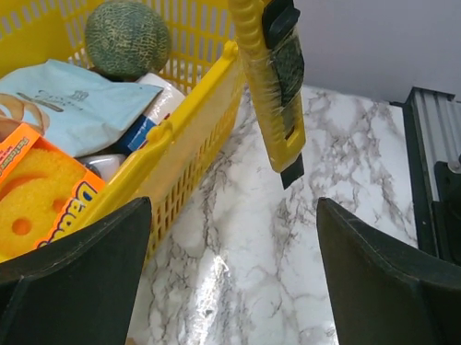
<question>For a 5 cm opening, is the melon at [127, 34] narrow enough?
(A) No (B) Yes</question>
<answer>A</answer>
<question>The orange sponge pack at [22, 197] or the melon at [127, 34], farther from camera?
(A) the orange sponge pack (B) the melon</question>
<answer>B</answer>
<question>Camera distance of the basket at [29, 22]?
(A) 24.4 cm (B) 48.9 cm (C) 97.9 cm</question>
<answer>B</answer>
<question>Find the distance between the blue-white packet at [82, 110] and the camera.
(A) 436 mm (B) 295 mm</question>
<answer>A</answer>
